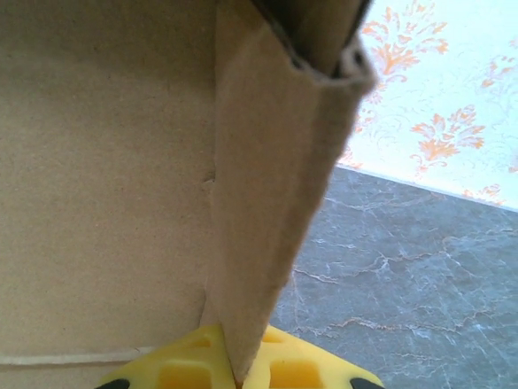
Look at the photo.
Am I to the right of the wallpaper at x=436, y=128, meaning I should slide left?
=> no
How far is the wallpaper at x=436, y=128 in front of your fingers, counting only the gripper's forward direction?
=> Looks like 8.4 in.
